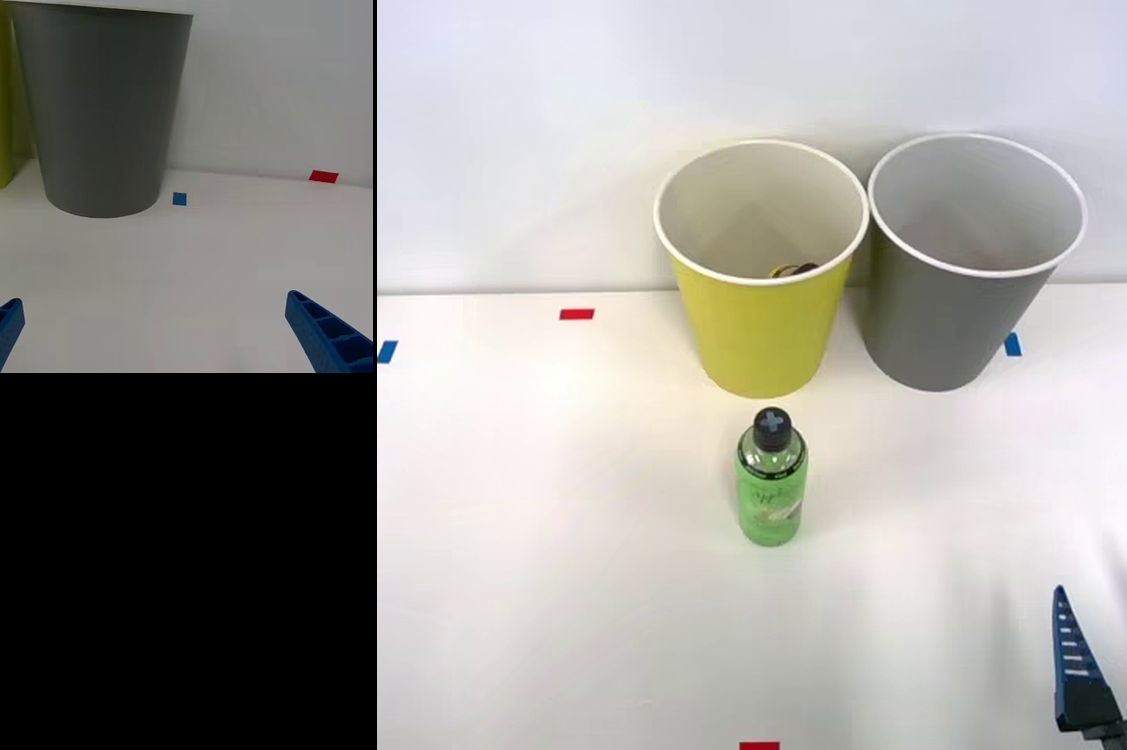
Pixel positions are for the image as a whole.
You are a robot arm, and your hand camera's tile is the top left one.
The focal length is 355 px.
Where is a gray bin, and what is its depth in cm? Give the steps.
Position in the image: (104, 116)
Endpoints: (85, 216), (101, 8)
Apparent size = sqrt((101 - 85)^2 + (216 - 8)^2) = 209 px
True size: about 22.8 cm
Distance = focal length * true size / apparent size = 355 * 22.8 / 209 = 38.7 cm
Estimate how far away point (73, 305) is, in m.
0.305
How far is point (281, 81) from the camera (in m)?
0.514
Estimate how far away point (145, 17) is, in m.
0.320
